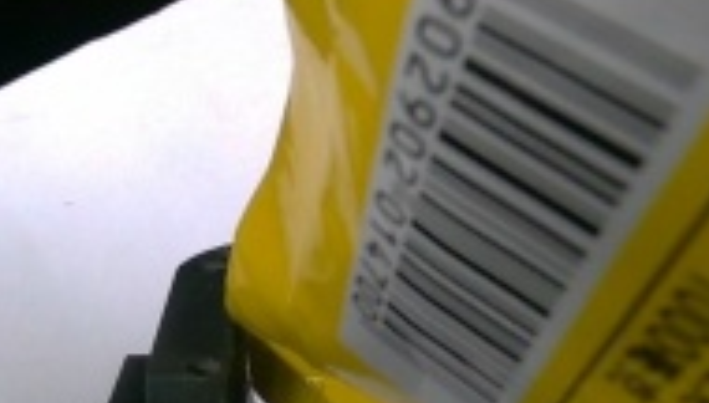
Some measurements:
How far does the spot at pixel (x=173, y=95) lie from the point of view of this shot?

The depth is 36.4 centimeters.

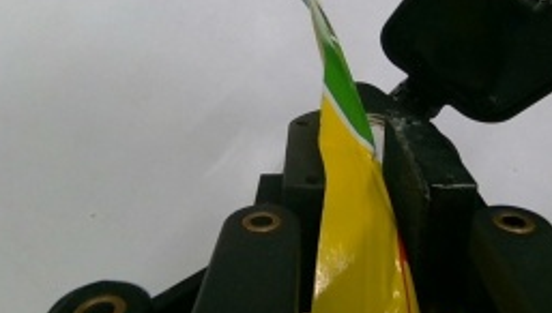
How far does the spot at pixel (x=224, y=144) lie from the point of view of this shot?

The depth is 28.3 centimeters.

